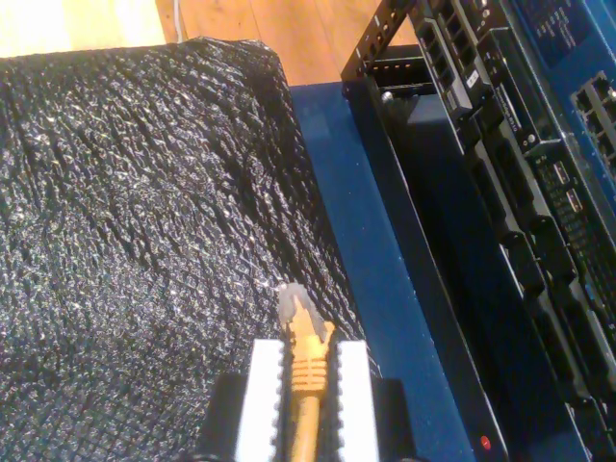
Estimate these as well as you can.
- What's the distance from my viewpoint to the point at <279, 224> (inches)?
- Looks like 18.3 inches.
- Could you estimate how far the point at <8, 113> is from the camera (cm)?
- Around 41.5 centimeters.
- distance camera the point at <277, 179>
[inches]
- Around 18.8 inches.
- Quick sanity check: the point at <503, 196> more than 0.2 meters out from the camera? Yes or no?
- Yes
